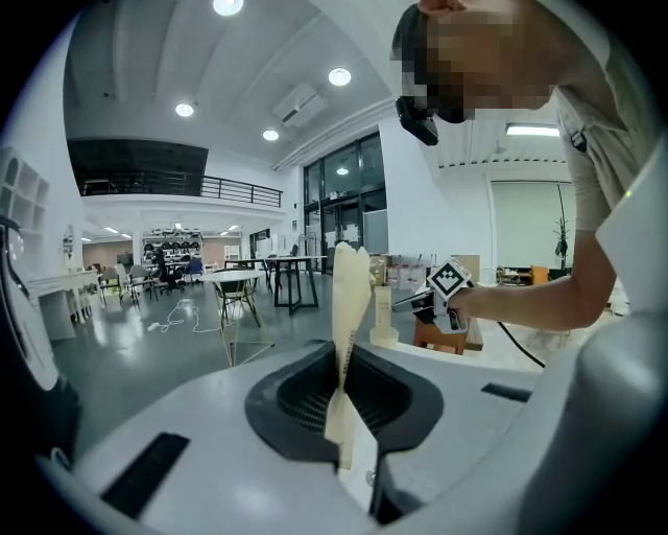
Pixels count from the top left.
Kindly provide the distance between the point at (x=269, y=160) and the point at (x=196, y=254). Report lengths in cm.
494.9 centimetres

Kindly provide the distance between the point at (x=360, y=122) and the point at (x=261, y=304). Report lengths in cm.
561.7 centimetres

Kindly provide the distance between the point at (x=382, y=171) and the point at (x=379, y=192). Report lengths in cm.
65.9 centimetres

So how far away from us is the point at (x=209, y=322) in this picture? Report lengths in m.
1.645 metres

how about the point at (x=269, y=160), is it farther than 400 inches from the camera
nope

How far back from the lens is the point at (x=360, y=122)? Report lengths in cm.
383.9 centimetres

